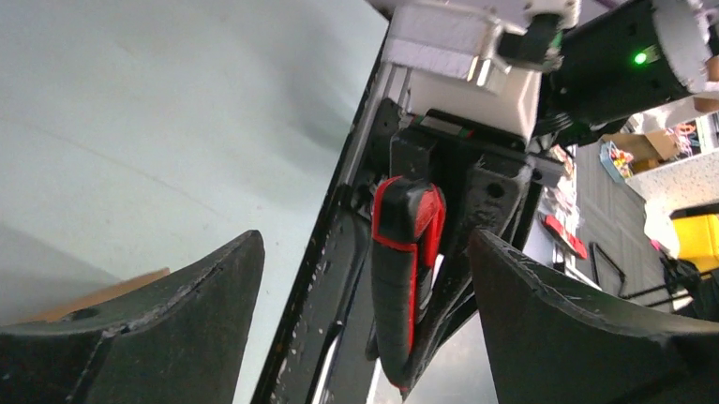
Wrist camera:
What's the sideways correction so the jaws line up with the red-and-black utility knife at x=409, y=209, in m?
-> right 0.015 m
